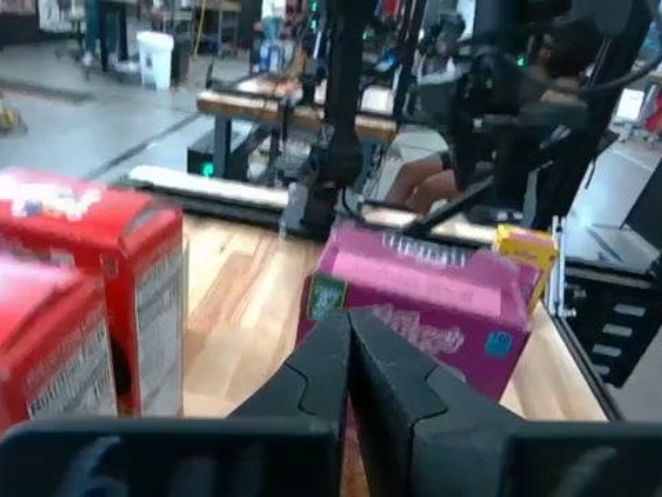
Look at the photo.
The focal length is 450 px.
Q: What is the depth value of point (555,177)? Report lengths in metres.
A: 0.69
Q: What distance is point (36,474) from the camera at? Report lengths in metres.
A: 0.03
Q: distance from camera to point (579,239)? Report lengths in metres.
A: 3.27
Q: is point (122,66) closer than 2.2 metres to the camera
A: no
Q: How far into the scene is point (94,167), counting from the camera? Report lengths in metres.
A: 3.09
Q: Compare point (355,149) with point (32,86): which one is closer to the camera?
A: point (355,149)
